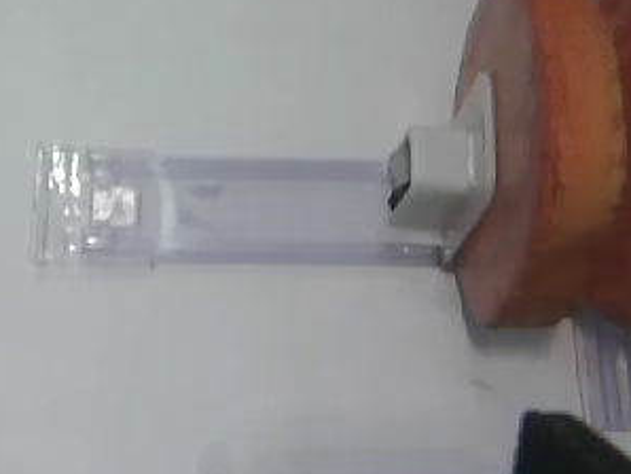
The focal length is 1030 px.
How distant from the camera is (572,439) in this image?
4.33 inches

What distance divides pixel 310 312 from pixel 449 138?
0.07 meters

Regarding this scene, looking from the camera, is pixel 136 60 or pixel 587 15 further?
pixel 136 60

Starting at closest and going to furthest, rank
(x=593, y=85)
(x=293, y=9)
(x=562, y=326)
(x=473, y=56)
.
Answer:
(x=593, y=85)
(x=473, y=56)
(x=562, y=326)
(x=293, y=9)

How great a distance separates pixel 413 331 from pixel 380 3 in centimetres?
11.4

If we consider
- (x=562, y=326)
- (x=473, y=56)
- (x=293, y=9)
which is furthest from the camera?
(x=293, y=9)

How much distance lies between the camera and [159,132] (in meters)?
0.33

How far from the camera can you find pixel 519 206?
248 millimetres

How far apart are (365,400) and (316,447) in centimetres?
2.0

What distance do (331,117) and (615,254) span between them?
99 millimetres

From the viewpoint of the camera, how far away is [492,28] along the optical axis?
273mm

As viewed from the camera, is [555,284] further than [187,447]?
No

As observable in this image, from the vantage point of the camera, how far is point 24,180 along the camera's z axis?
1.043 ft

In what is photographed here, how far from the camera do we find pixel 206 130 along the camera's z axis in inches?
12.96

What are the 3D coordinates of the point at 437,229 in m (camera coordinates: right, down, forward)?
(0.036, -0.002, 0.308)

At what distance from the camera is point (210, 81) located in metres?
0.34

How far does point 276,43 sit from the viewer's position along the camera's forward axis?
34.2 cm

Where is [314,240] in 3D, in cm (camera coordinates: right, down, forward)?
(0.0, 0.1, 32.0)

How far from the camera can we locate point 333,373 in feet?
1.01

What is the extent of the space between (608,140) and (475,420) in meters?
0.11

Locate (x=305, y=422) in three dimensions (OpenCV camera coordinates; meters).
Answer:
(-0.003, 0.054, 0.302)

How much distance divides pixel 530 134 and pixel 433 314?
90mm

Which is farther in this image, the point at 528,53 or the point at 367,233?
the point at 367,233
